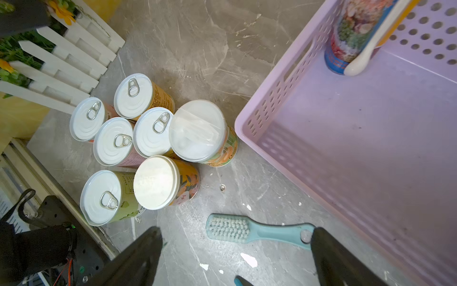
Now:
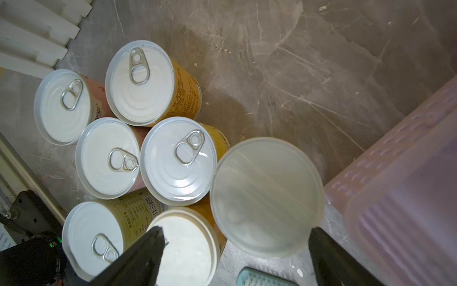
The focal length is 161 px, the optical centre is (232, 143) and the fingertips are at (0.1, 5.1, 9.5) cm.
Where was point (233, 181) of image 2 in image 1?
[180, 123]
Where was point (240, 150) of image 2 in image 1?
[184, 108]
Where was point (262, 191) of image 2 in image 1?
[194, 125]
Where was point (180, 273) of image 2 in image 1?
[155, 192]
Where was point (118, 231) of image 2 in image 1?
[118, 186]
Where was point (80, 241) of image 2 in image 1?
[92, 200]
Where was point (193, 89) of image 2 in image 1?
[167, 98]
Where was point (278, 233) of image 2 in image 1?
[203, 142]
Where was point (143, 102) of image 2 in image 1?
[135, 105]
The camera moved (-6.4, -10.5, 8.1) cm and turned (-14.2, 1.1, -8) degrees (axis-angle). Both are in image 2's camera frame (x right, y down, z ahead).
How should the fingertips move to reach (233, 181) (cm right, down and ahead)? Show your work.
In image 1: (180, 123)
Lens distortion: small
Without the rotation = (180, 123) rotated by (14.2, -1.1, 8) degrees = (179, 72)
Disparity in y = 72 - 181 = -109 px
Pixels from centre = 72 - 143 = -71 px
Depth = (focal length * move down - pixels from centre * move ahead) / disparity = (161 * (-10.5) - (-71) * 8.1) / (-109) = (-1690.5 - (-575.1)) / (-109) = -1115.4 / (-109) = 10.2 cm
Right of the camera ≈ 0.1 cm
Down from the camera ≈ 2.2 cm
Offset = (right, down, depth) - fingertips = (0.1, 2.2, 10.2) - (0.1, 5.1, 9.5) = (0.0, -2.9, 0.7) cm
Would closing now pinch that exact spot? no
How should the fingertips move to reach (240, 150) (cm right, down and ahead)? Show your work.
In image 1: (184, 108)
Lens distortion: small
Without the rotation = (184, 108) rotated by (14.2, -1.1, 8) degrees = (185, 55)
Disparity in y = 55 - 150 = -95 px
Pixels from centre = 55 - 143 = -88 px
Depth = (focal length * move down - pixels from centre * move ahead) / disparity = (161 * (-10.5) - (-88) * 8.1) / (-95) = (-1690.5 - (-712.8)) / (-95) = -977.7 / (-95) = 10.3 cm
Right of the camera = (x - centre x) * depth / focal length = (240 - 232) * 10.3 / 161 = 0.5 cm
Down from the camera = (y - centre y) * depth / focal length = (150 - 143) * 10.3 / 161 = 0.4 cm
Offset = (right, down, depth) - fingertips = (0.5, 0.4, 10.3) - (0.1, 5.1, 9.5) = (0.4, -4.7, 0.8) cm
Would closing now pinch that exact spot? no
